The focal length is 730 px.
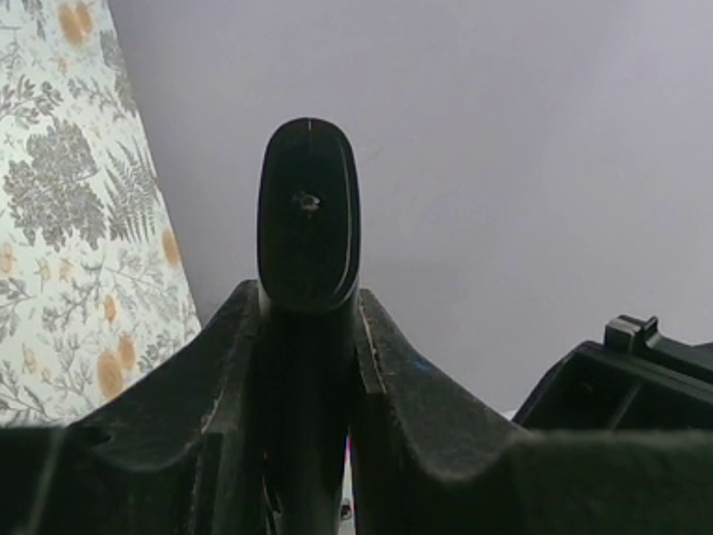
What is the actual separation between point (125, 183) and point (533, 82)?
1.387 ft

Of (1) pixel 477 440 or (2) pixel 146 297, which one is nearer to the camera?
(1) pixel 477 440

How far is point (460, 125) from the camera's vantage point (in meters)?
0.77

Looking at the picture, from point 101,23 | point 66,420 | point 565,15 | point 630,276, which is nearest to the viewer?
point 66,420

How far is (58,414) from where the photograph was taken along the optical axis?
18.39 inches

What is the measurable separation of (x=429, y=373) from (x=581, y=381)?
15.1 cm

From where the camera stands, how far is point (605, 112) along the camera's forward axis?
29.76 inches

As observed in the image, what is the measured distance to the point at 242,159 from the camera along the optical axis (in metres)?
0.79

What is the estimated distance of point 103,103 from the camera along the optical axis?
2.113ft

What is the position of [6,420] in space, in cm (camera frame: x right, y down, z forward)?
(-20.0, 8.7, 41.1)

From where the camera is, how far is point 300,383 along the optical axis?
107mm

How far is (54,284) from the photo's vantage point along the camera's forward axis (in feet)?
1.62

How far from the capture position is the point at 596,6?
0.73m

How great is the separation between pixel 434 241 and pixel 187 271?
276 mm

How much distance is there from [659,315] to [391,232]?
0.30 metres

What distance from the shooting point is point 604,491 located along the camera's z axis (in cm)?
3.3

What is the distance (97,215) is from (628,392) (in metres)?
0.47

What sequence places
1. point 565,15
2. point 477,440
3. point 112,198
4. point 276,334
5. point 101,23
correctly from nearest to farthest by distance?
point 477,440, point 276,334, point 112,198, point 101,23, point 565,15

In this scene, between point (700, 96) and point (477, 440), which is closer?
point (477, 440)

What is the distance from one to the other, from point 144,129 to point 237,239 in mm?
158

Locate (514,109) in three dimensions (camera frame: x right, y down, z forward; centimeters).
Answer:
(16.4, -16.6, 76.1)

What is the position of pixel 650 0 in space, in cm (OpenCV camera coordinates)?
(29.6, -26.8, 72.9)

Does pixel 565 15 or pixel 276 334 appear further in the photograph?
pixel 565 15
